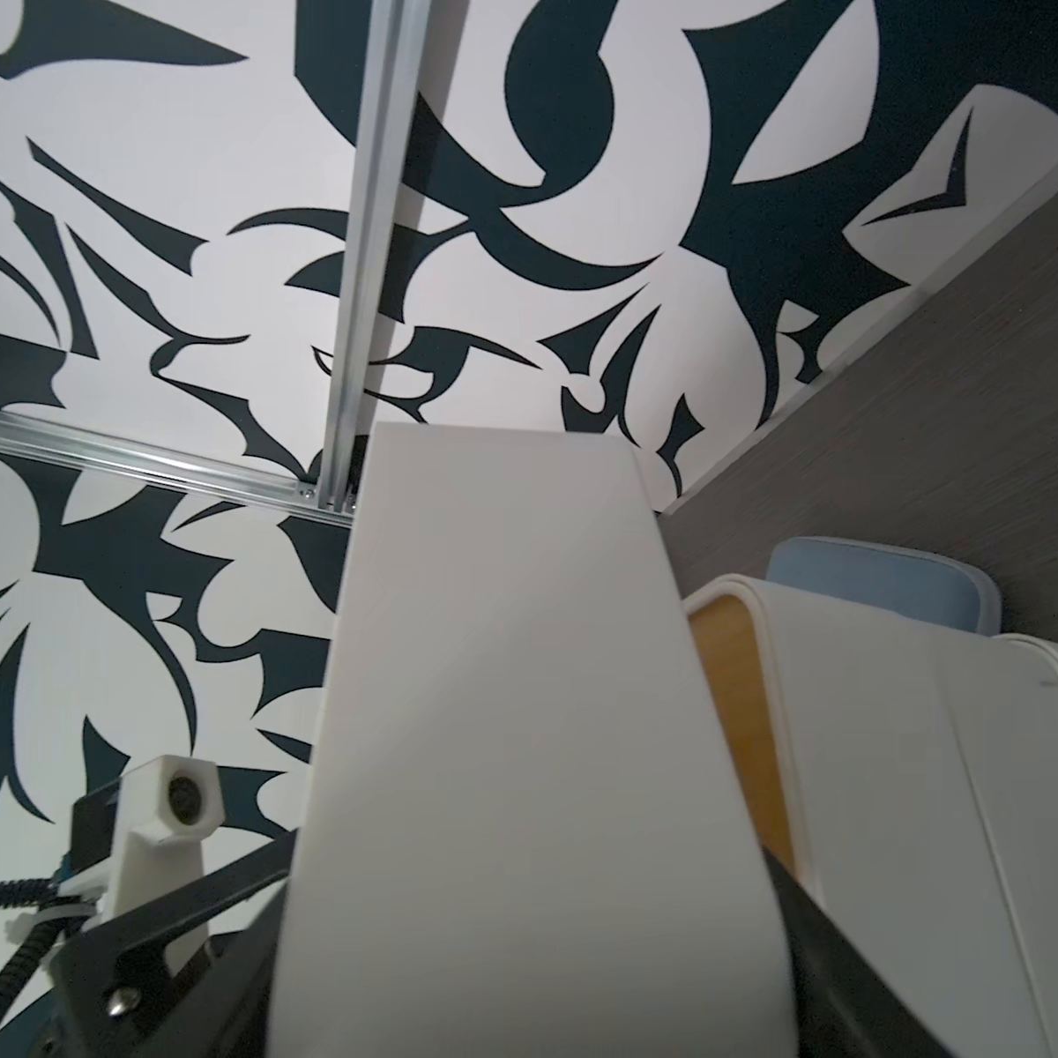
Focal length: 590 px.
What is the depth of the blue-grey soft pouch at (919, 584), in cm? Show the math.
True size ≈ 16.2 cm
Edges: (774, 548), (1002, 605)
Size in the image = √((1002 − 774)² + (605 − 548)²) = 235 px
Depth = focal length × true size / size in the image = 590 × 16.2 / 235 = 40.7 cm
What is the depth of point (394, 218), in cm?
44.5
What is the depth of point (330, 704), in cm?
8.1
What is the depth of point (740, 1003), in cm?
6.5
